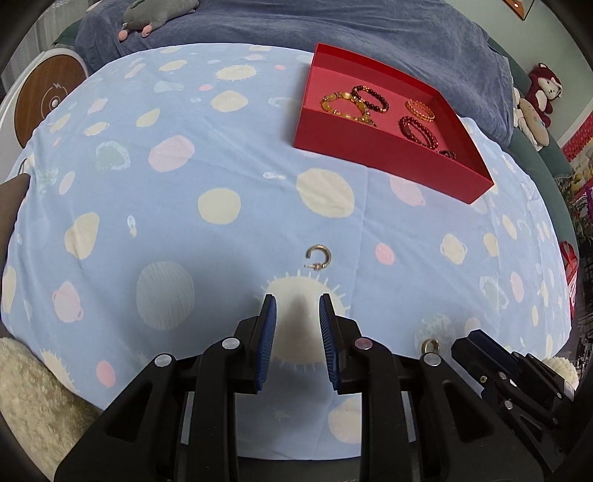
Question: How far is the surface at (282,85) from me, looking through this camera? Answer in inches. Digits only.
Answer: 10.4

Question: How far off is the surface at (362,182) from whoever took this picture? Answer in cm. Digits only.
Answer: 20.8

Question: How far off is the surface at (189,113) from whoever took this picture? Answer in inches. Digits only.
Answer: 8.3

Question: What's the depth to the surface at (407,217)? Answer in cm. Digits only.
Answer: 20.1

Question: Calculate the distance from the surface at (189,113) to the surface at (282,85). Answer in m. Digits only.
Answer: 0.136

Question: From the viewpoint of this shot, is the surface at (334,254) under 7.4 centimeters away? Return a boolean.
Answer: False

